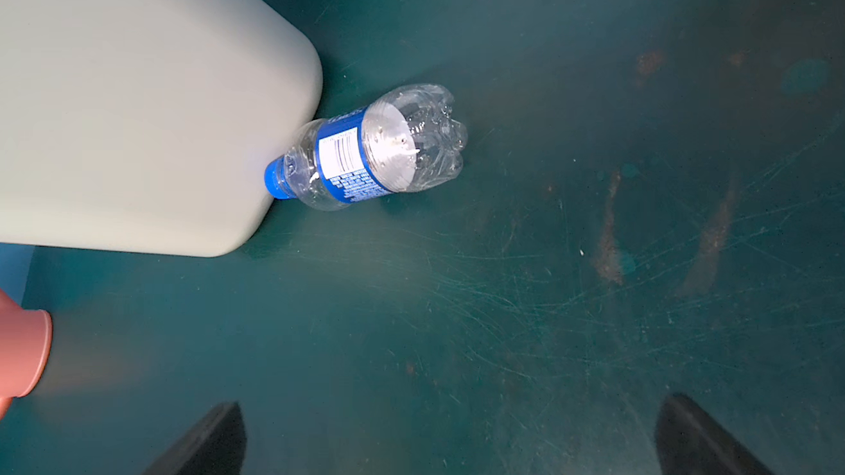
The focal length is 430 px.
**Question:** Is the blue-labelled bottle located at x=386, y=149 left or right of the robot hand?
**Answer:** Left

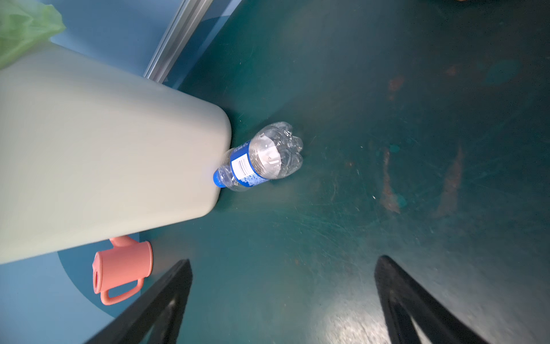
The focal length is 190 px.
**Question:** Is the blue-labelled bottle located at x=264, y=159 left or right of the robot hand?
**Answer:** Left

